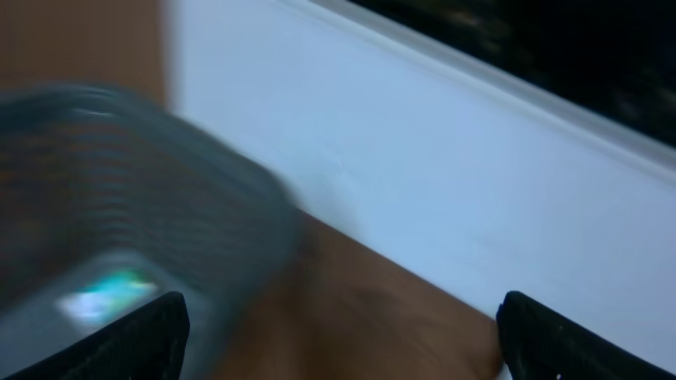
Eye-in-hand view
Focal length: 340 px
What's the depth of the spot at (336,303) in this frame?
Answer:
Looks like 57 cm.
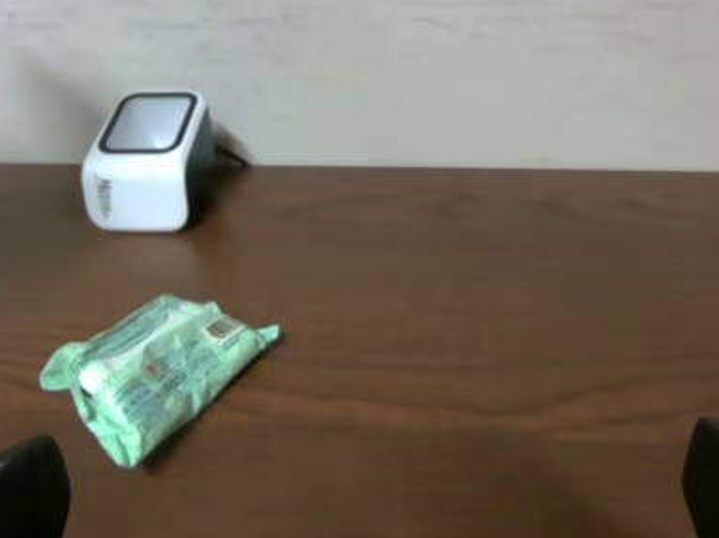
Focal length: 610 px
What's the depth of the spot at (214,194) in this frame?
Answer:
Looks like 57 cm.
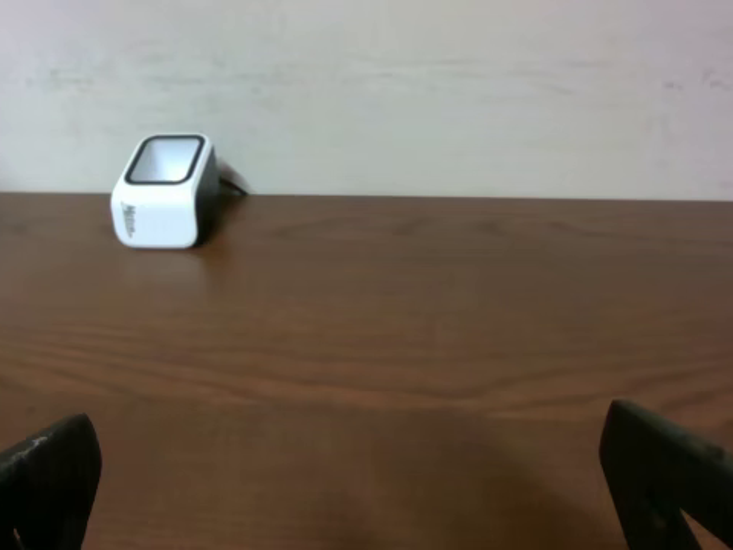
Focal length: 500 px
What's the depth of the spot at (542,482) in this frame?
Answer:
Looks like 27 cm.
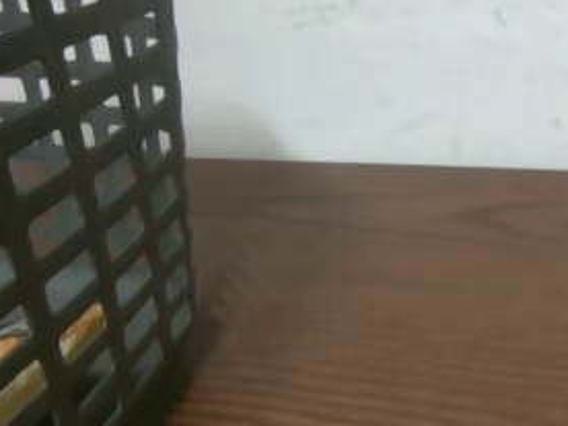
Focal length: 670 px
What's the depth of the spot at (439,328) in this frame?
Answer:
Looks like 39 cm.
